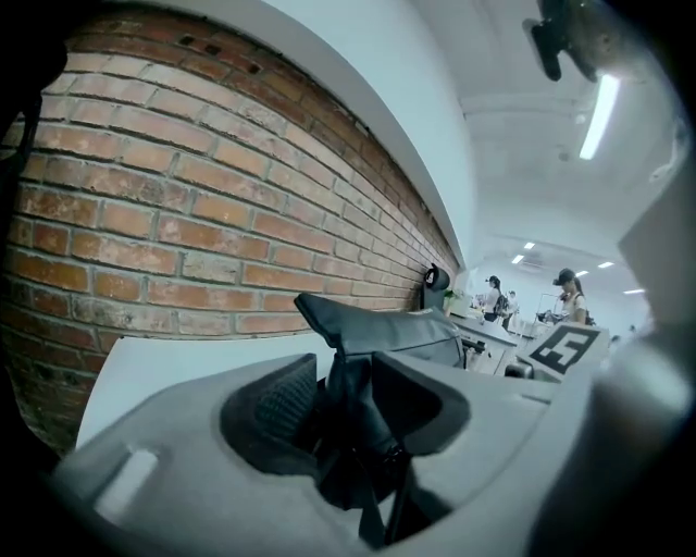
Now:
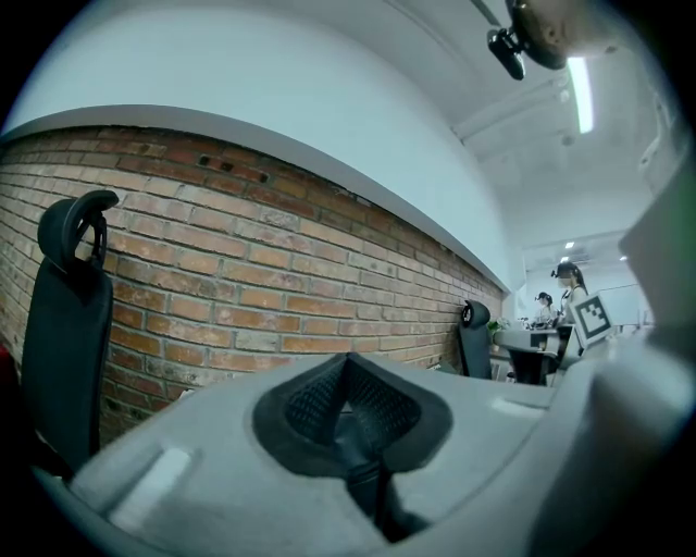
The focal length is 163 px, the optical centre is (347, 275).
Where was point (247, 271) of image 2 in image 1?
[208, 172]
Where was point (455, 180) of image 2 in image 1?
[451, 144]
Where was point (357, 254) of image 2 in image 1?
[344, 182]
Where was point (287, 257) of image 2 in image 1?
[264, 163]
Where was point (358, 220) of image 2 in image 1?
[352, 145]
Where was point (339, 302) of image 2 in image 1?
[318, 233]
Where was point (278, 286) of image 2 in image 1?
[247, 198]
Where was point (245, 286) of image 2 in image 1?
[202, 191]
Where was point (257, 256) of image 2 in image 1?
[225, 154]
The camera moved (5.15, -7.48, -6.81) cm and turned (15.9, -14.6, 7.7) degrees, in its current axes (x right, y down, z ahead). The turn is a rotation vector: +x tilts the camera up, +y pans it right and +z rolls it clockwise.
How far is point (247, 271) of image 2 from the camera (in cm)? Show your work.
Match in image 1: (208, 172)
Lens distortion: too large to triangulate
Depth ≈ 38.8 cm
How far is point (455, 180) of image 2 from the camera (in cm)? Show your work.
Match in image 1: (451, 144)
Lens distortion: too large to triangulate
Depth ≈ 83.7 cm
